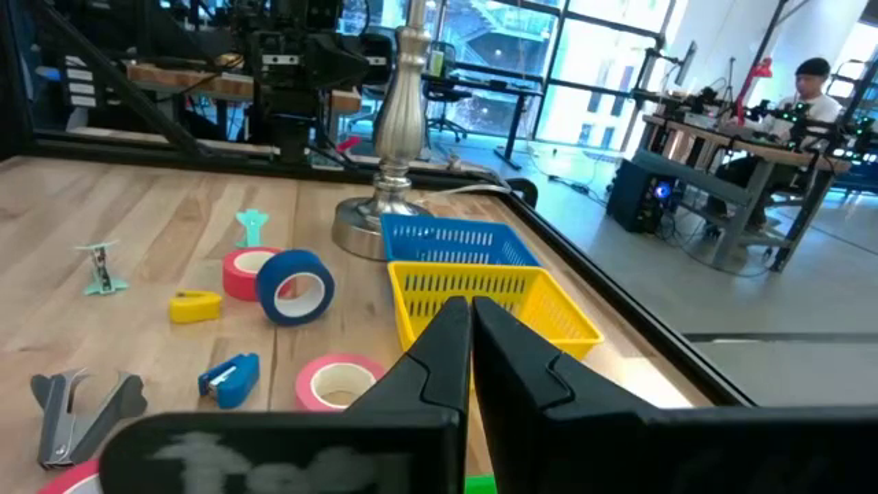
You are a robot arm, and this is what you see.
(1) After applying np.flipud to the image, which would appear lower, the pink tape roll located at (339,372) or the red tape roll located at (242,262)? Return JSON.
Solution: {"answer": "the red tape roll"}
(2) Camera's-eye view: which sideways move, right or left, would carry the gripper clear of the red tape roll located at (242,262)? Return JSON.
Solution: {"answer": "right"}
